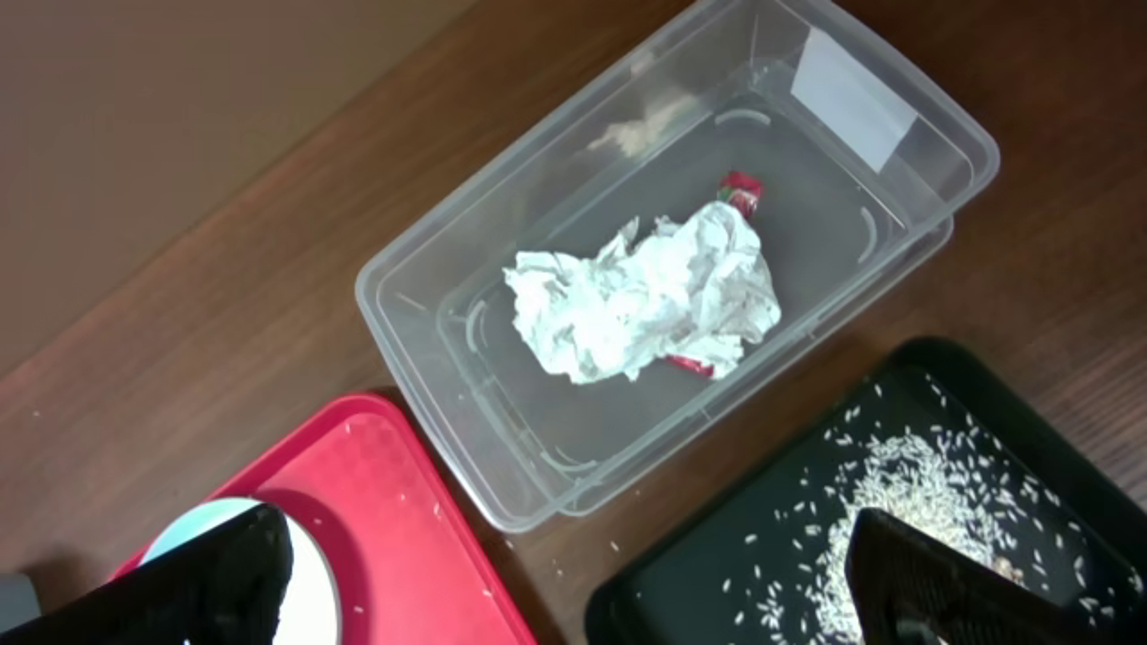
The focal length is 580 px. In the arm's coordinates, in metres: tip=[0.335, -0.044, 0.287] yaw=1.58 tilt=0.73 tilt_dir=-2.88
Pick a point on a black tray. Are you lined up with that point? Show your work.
Black tray: pixel (753, 556)
Where the gripper would land if lowered straight down: (672, 495)
Error right in the picture ≈ 0.049 m
Error up in the picture ≈ -0.036 m
Picture right, in the arm's axes = (cos(yaw), sin(yaw)) = (cos(1.58), sin(1.58)) = (-0.009, 1.000)
Picture up, in the arm's axes = (-sin(yaw), cos(yaw)) = (-1.000, -0.009)
Move = error right × picture right + error up × picture up = 0.049 × (-0.009, 1.000) + (-0.036) × (-1.000, -0.009) = (0.036, 0.049) m
New position = tip + move = (0.335, -0.044) + (0.036, 0.049) = (0.371, 0.005) m
Distance to move = √(0.036² + 0.049²) = 0.061 m
Lined up (within 0.02 m)? 0.061 ≥ 0.02, so no
